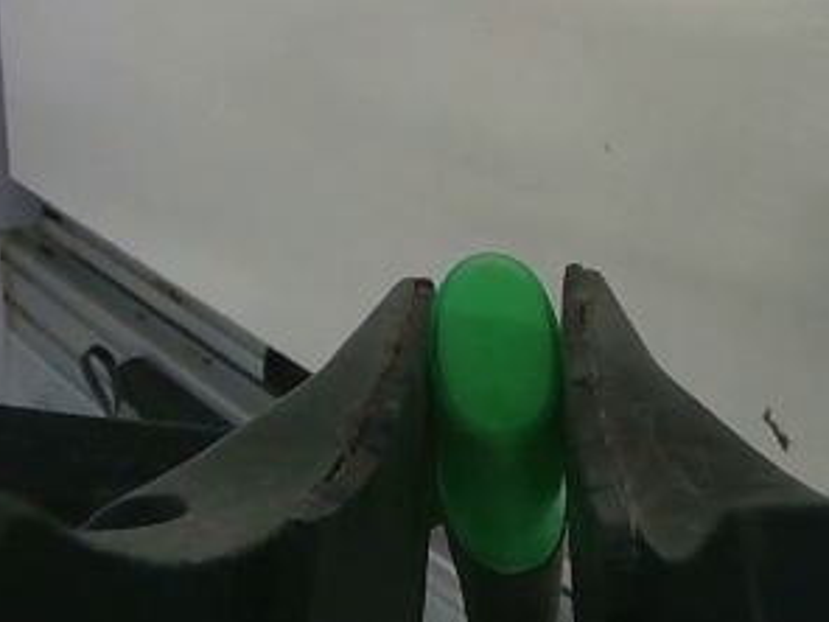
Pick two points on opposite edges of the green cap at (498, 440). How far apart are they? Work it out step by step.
Real size ≈ 3.8 cm
Edge pixels: (491, 253), (504, 572)
Size in pixels = sqrt((504 - 491)^2 + (572 - 253)^2) = 319 px
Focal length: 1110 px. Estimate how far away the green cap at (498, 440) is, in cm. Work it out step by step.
Depth = focal length * real size / size in pixels = 1110 * 3.8 / 319 = 13.2 cm
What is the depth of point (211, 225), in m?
0.513
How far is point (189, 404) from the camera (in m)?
0.541
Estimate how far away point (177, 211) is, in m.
0.536
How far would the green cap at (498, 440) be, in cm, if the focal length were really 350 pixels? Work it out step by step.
Depth = focal length * real size / size in pixels = 350 * 3.8 / 319 = 4.2 cm
